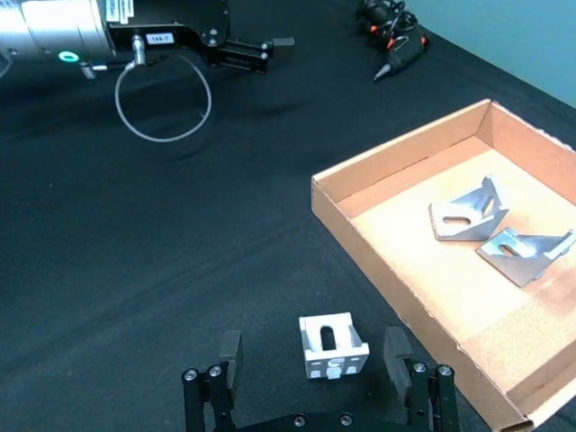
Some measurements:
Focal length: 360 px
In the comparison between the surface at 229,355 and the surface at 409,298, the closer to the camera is the surface at 229,355.
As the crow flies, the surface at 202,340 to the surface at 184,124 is 24 centimetres.
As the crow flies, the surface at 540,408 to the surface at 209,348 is 19 centimetres.
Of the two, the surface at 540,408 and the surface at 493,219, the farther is the surface at 493,219.
